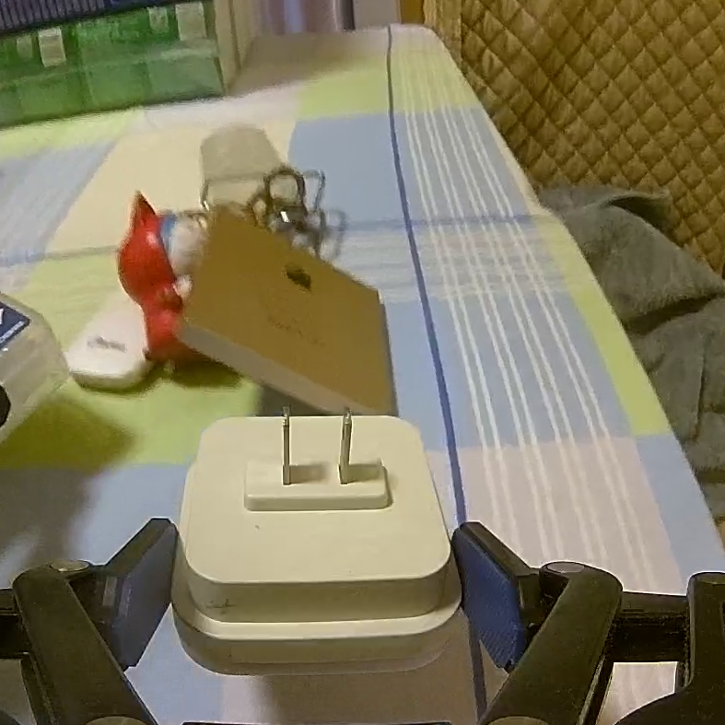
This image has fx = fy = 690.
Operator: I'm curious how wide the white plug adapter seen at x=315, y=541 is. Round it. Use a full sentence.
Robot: For the white plug adapter seen at x=315, y=541, the width is 5 cm.
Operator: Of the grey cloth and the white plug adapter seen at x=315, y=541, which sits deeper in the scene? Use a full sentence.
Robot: Between the grey cloth and the white plug adapter seen at x=315, y=541, the object deeper in the scene is the grey cloth.
